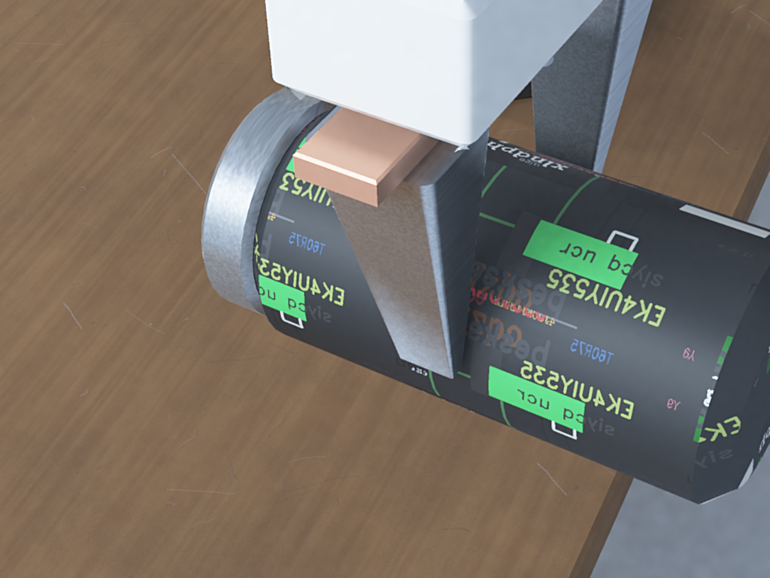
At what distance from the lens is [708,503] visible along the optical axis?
143.6 cm

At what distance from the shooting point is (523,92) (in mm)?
737

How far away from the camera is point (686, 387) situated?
329mm

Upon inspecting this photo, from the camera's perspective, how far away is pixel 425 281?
320 millimetres

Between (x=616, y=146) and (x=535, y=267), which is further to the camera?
(x=616, y=146)

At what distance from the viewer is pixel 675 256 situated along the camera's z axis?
33.7 centimetres

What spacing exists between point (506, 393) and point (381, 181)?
0.086 meters

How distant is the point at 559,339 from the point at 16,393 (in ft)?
1.107

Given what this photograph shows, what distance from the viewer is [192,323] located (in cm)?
64.8

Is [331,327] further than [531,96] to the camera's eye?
No

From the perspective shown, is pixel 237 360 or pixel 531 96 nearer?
pixel 237 360

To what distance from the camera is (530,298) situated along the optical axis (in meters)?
0.343

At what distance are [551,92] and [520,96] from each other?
36.4cm

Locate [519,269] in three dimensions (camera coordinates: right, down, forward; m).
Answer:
(0.029, -0.004, 0.345)

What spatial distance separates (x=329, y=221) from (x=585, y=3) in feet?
0.285

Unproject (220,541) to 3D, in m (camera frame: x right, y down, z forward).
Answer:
(-0.059, 0.090, 0.572)

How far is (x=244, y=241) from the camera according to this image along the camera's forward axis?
378mm
